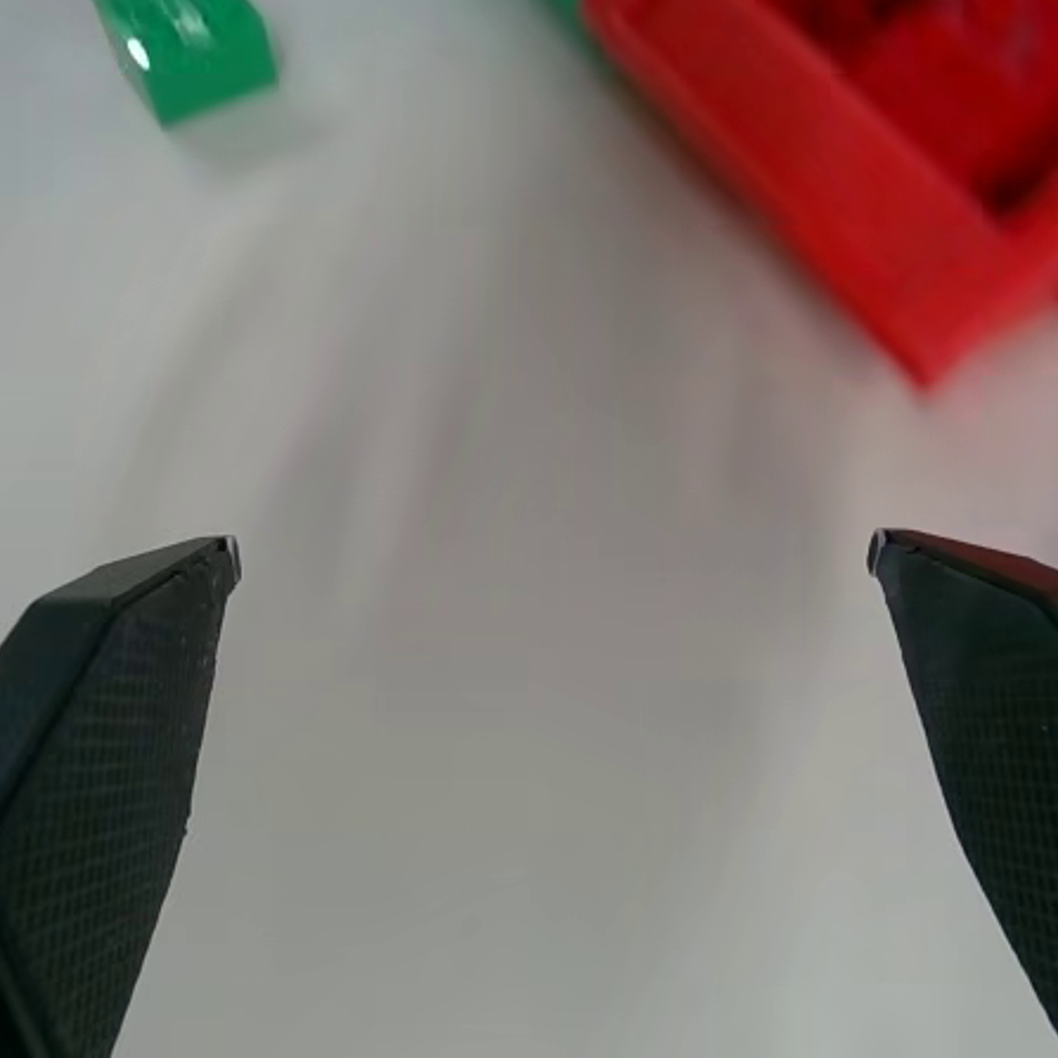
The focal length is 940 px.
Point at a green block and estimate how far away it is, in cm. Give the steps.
Location: (188, 39)
Edge pixels: (119, 59), (251, 6)
Size in pixels = sqrt((251 - 119)^2 + (59 - 6)^2) = 142 px
Actual size ≈ 3.3 cm
Distance = focal length * actual size / size in pixels = 940 * 3.3 / 142 = 21.8 cm
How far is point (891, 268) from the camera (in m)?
0.162
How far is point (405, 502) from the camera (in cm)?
18.6
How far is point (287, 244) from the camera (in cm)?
21.5
